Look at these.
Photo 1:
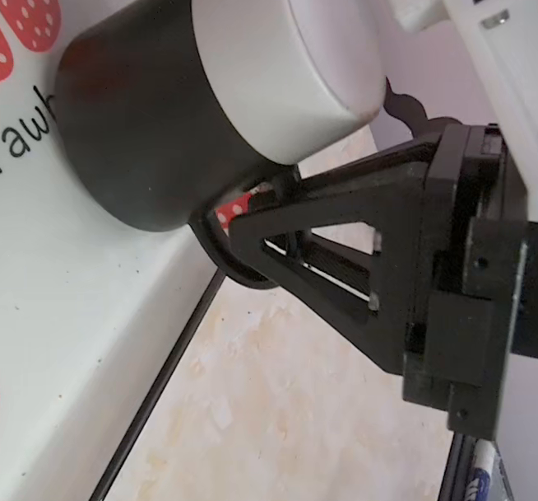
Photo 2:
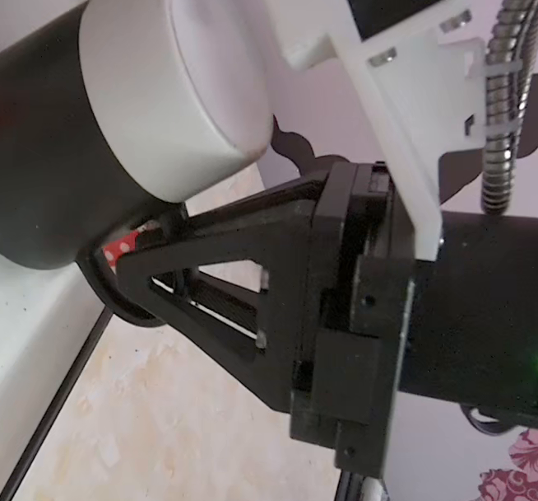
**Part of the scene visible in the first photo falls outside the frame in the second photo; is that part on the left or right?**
Left.

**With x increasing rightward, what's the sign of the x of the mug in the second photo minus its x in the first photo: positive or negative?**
Negative.

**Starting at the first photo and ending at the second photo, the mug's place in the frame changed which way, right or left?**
Left.

